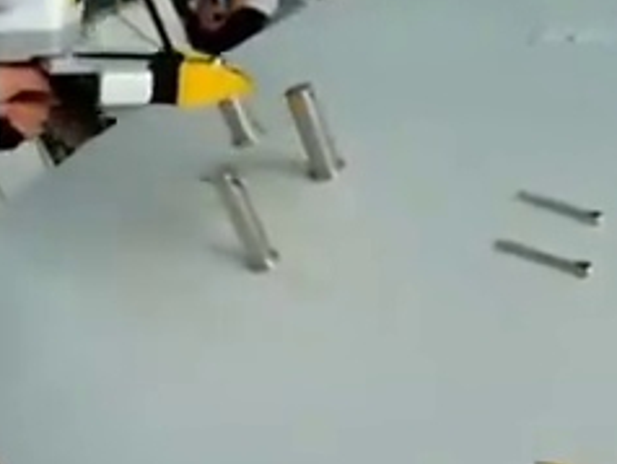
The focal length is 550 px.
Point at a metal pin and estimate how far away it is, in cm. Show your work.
Position in the image: (322, 154)
Endpoints: (293, 89), (331, 177)
Span in pixels = √((331 - 293)² + (177 - 89)²) = 96 px
Actual span ≈ 6.6 cm
Depth = focal length × actual span / span in pixels = 550 × 6.6 / 96 = 37.8 cm
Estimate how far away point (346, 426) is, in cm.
20.6
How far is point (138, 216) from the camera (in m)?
0.436
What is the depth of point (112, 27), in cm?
207.6
